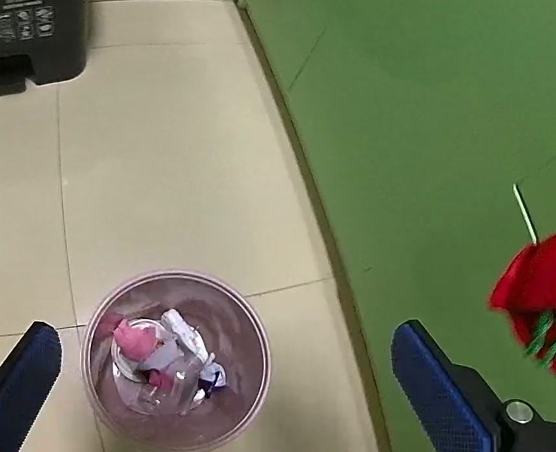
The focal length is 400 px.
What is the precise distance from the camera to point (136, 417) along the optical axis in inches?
19.48

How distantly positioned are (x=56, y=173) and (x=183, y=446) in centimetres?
51.1

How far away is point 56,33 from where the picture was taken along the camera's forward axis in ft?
1.929

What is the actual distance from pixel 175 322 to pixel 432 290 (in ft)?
1.194

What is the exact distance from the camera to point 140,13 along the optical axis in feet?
2.769

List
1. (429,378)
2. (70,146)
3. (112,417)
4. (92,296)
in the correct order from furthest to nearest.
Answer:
1. (70,146)
2. (92,296)
3. (112,417)
4. (429,378)

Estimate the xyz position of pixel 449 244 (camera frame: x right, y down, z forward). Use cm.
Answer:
(22.1, 2.4, 48.2)

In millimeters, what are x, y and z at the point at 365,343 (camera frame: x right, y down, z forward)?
(160, 208, 680)

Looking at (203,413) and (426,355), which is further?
(203,413)

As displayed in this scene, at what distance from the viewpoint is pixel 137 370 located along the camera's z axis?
53.0 cm

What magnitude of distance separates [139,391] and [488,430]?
1.825 ft

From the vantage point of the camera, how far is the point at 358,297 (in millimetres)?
681

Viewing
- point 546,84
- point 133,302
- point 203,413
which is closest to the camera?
point 546,84

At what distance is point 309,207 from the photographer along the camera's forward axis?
79.5 cm

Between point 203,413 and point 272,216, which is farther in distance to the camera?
point 272,216

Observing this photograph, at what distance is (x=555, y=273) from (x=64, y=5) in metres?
0.742

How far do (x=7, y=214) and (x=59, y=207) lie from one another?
3.86 inches

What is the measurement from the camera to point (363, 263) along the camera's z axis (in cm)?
66.0

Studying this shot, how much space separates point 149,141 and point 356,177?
391mm

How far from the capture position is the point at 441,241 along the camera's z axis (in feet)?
1.618

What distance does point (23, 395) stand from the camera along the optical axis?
0.076 metres

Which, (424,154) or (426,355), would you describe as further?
(424,154)

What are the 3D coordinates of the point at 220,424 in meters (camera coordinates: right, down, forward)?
(-0.066, 0.253, 0.460)
